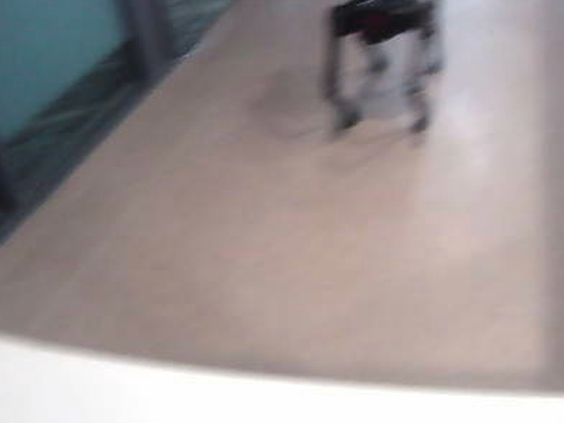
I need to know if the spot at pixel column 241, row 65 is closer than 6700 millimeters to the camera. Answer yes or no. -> yes
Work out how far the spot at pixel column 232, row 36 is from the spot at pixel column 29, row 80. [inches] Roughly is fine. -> 52 inches
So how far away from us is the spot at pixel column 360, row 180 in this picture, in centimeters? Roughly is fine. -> 206 centimeters
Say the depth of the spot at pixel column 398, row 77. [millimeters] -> 2633 millimeters
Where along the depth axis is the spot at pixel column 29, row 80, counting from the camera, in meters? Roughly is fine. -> 2.10 meters
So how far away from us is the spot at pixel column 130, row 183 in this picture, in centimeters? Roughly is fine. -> 220 centimeters
